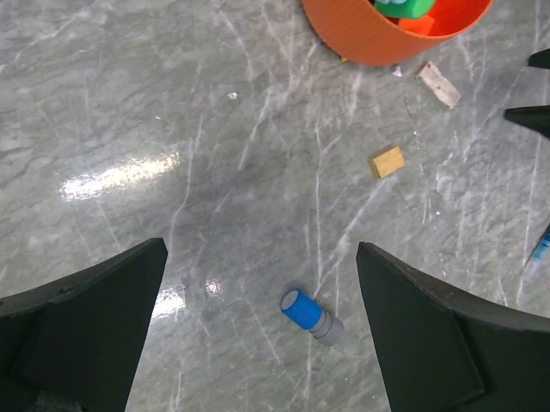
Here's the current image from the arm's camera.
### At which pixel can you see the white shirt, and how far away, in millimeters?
This photo doesn't show any white shirt.

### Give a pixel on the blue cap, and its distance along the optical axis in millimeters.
(302, 311), 309 mm

